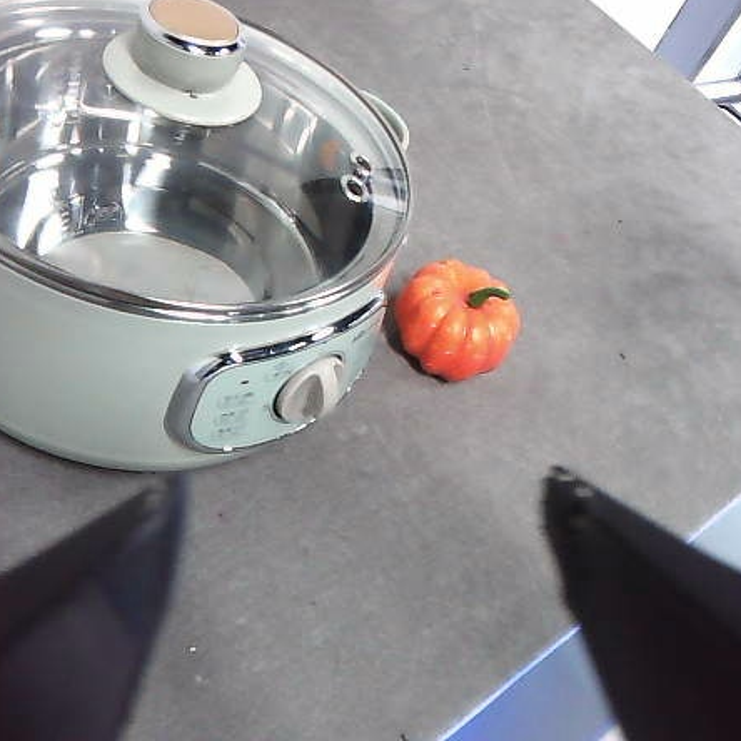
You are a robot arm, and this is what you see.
**Question:** To get the tool pointing straight at the lid near column 131, row 144, which way do I go and by how much? Tell me briefly.
**Answer:** I'd say 13.7 centimeters to the left and 2.5 centimeters up.

